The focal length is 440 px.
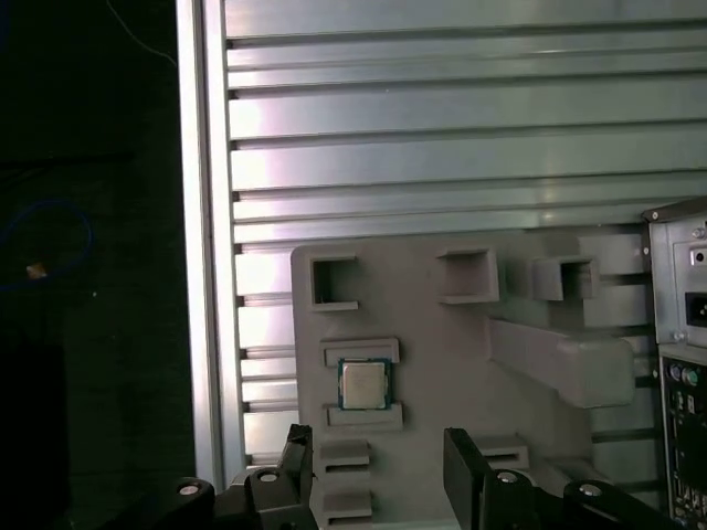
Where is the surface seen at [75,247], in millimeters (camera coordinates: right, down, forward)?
(-756, -61, 1177)

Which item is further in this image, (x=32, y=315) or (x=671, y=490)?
(x=32, y=315)

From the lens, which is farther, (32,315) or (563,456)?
(32,315)

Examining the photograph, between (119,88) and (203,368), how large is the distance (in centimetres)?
116.2

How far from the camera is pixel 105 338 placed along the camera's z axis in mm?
1168

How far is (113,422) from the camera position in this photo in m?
1.16

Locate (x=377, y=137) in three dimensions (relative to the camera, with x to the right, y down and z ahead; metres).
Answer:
(0.018, -0.102, 0.337)

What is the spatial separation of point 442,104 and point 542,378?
0.21 m

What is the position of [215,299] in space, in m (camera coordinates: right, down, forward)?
(-0.106, 0.023, 0.336)

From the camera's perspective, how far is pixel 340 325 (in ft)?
1.06

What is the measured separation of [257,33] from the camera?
0.34 meters

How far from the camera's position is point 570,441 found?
32.5 cm

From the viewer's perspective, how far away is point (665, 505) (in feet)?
1.09

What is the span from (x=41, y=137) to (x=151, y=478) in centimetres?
97.3

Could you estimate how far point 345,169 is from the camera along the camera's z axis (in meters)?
0.34

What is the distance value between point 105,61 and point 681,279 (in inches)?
55.17

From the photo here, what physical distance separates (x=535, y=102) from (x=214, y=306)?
295mm

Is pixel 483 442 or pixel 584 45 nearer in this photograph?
pixel 483 442

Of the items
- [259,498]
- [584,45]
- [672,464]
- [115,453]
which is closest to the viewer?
[259,498]

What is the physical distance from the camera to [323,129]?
33.5 centimetres

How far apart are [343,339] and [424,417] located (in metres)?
0.08

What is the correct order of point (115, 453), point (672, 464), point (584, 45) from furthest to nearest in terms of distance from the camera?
point (115, 453)
point (584, 45)
point (672, 464)

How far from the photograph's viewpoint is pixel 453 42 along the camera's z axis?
34.0cm
